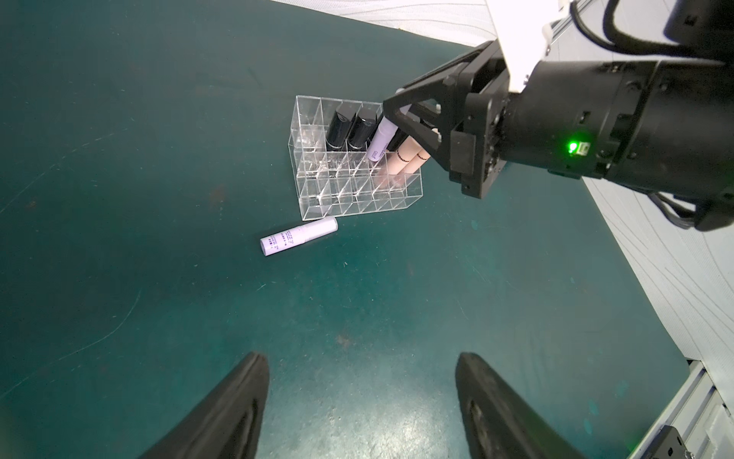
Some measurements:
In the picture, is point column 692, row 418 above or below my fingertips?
below
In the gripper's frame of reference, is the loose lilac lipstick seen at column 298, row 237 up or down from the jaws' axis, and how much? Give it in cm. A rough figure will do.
4 centimetres down
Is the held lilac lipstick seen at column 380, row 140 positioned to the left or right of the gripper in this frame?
right
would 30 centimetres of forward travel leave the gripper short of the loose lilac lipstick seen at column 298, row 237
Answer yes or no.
no
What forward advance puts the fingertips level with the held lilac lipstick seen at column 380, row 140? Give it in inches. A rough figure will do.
7 inches
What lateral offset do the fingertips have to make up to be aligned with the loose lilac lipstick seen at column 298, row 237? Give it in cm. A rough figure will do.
7 centimetres left
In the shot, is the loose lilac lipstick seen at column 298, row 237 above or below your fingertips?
above
